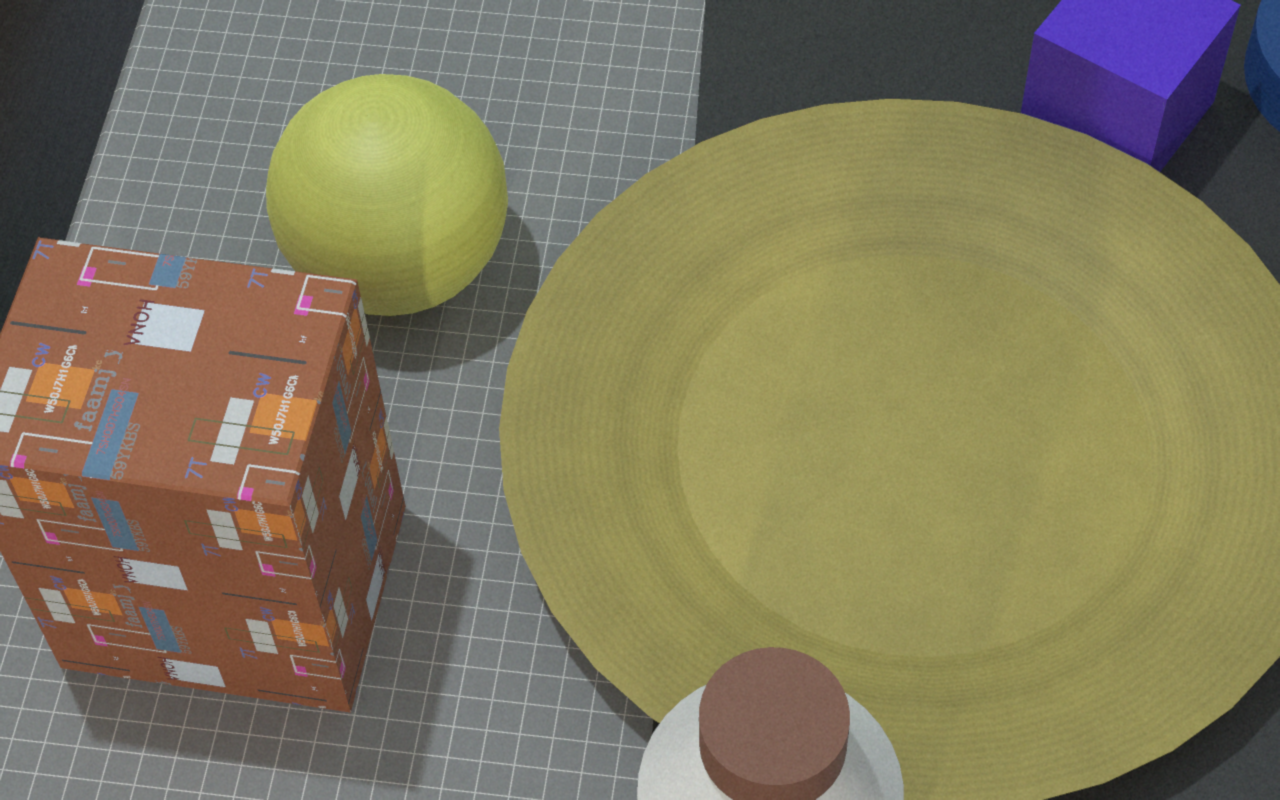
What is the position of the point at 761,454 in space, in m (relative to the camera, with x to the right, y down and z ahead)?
(0.033, 0.015, 0.637)

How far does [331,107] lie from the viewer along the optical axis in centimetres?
63.2

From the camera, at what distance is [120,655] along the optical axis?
600 mm

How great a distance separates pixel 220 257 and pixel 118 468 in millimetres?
173

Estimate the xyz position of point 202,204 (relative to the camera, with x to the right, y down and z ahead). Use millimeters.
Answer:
(-129, -58, 696)

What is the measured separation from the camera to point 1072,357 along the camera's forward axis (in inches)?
25.66

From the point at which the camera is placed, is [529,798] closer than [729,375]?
Yes

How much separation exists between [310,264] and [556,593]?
4.51 inches

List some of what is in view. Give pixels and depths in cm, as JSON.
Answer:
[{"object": "cube", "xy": [1130, 70], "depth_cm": 65.7}, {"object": "box", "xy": [196, 471], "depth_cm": 52.1}]

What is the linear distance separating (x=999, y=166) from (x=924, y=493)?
107 millimetres

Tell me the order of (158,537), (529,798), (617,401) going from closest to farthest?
(158,537), (529,798), (617,401)

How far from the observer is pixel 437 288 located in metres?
0.640

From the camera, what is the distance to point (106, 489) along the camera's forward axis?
1.723ft

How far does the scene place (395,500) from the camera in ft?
2.045

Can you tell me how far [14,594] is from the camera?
2.056 feet

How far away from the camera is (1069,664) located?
0.595 metres

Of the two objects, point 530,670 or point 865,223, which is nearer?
point 530,670

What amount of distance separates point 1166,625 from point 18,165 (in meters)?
1.040
